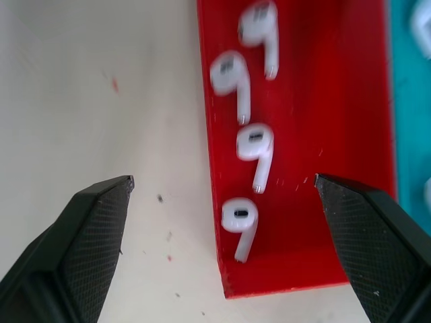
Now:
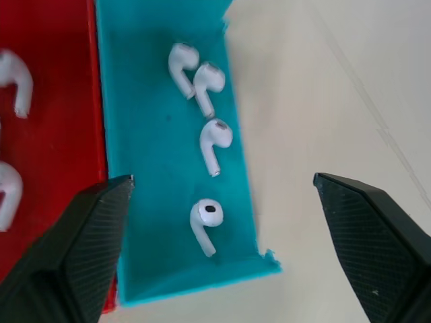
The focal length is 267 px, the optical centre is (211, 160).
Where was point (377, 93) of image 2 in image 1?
out of view
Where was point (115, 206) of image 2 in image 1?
on the gripper
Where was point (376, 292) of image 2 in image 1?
on the gripper
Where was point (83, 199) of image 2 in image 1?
on the gripper
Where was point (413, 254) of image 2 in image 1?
on the gripper
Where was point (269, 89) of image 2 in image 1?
out of view
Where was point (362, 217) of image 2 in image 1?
on the gripper
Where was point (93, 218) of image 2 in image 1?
on the gripper
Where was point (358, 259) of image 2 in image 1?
on the gripper
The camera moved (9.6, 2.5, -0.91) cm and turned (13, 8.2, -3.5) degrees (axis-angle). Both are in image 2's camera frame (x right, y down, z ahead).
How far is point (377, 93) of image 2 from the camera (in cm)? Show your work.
In image 1: out of view, so can't triangulate
Depth by eye ≈ 23.8 cm
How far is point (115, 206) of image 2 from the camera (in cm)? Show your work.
In image 1: it moves with the camera, so can't triangulate
Depth by eye ≈ 8.3 cm
